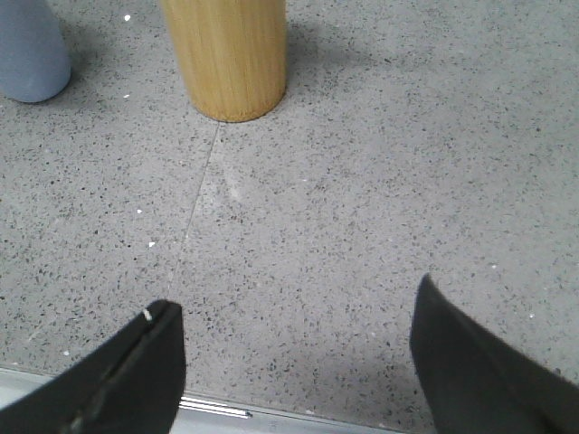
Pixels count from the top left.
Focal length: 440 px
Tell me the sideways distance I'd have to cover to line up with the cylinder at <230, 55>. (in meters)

Left by 0.040 meters

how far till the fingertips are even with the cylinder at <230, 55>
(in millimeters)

202 millimeters

